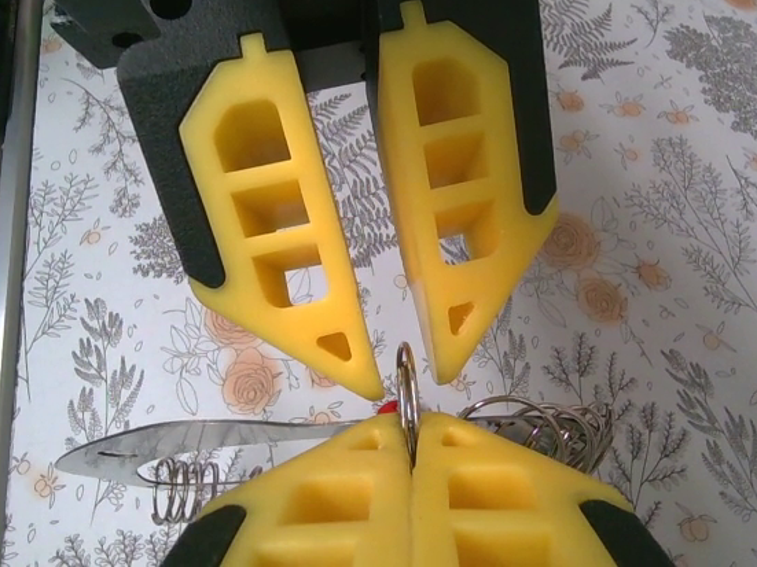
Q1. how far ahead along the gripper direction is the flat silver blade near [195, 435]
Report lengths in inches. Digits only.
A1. 4.9

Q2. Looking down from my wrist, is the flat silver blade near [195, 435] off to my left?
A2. yes

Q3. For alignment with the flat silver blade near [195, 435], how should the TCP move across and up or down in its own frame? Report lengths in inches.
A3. left: 4.0, then down: 4.9

